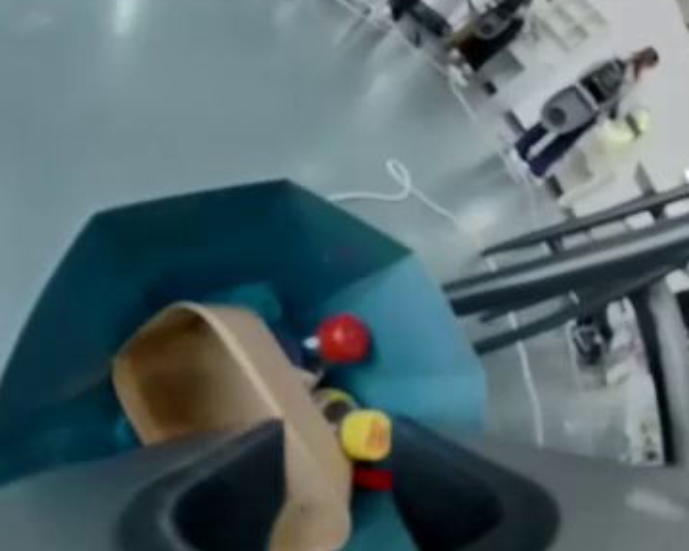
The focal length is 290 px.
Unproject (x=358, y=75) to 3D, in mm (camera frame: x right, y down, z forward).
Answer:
(59, -748, 951)

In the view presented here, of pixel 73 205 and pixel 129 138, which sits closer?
pixel 73 205

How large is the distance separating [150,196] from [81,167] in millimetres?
113

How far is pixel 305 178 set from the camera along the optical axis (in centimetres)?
54.7

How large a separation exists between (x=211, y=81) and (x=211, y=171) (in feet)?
0.880

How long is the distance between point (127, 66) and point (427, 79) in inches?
65.69

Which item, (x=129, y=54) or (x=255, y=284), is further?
(x=129, y=54)

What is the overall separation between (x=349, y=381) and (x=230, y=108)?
56.0 centimetres

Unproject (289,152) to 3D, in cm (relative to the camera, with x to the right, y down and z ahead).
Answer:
(-10.9, -25.2, 55.3)

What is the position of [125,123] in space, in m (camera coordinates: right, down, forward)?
(-0.351, -0.249, 0.363)

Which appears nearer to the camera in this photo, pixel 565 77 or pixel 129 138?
pixel 129 138

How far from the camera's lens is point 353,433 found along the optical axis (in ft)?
0.545

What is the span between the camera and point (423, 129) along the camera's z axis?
3.521ft

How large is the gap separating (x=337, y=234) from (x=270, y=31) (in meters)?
0.986

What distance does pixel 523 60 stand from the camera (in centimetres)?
277.7

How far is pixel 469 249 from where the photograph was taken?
0.853 metres

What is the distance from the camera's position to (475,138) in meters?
1.548

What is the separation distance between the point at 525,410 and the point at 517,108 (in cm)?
409.4

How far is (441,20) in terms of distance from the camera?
116.47 inches

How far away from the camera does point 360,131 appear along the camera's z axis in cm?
76.3

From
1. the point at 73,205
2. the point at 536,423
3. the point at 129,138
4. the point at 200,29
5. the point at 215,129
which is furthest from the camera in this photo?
the point at 536,423

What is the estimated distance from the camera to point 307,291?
0.745 feet

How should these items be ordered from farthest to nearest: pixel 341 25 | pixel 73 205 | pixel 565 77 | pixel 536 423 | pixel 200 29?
pixel 565 77
pixel 341 25
pixel 536 423
pixel 200 29
pixel 73 205
